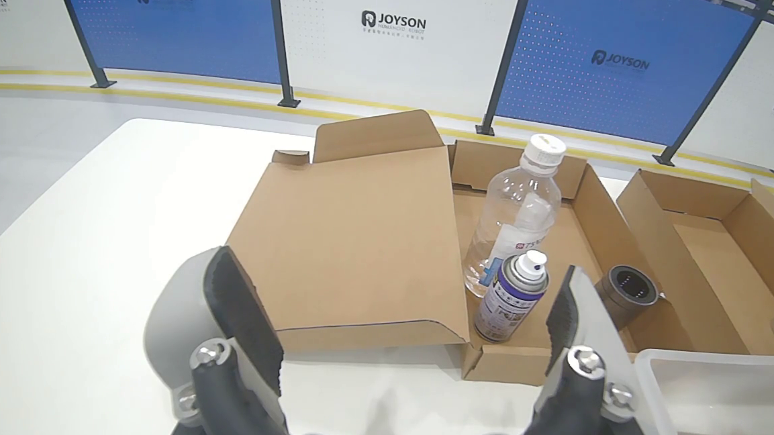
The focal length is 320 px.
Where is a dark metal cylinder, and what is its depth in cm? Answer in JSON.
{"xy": [625, 291], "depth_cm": 32.4}
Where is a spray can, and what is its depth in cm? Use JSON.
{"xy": [521, 281], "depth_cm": 26.5}
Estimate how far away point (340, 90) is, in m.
2.266
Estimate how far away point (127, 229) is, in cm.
37.7
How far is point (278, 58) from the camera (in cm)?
212.5
